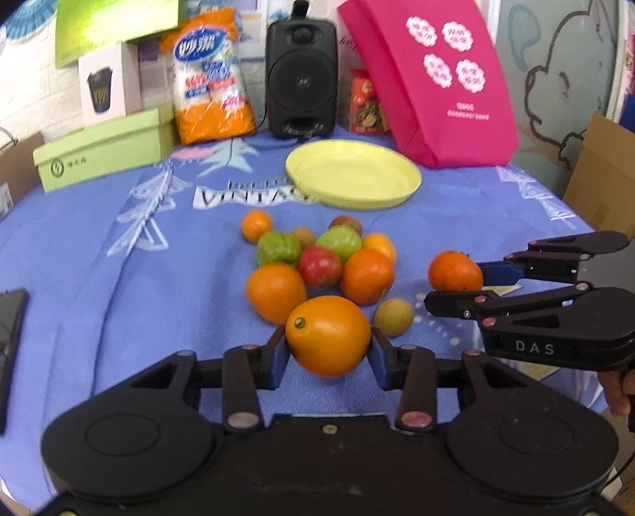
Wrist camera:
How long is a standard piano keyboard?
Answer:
About 1.2 metres
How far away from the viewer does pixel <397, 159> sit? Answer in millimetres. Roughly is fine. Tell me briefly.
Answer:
The depth is 427 mm.
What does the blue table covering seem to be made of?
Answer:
Fabric
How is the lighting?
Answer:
Bright and fairly even
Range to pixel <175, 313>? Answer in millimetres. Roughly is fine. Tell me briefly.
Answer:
Its depth is about 200 mm.
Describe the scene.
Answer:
A table covered in blue cloth holds a pile of mixed fruit with an empty yellow plate behind it. A black gripper in the foreground is at an orange, while another gripper on the right is at a smaller orange fruit. Boxes, a snack-like bag, a black speaker and a bright pink bag stand at the back.
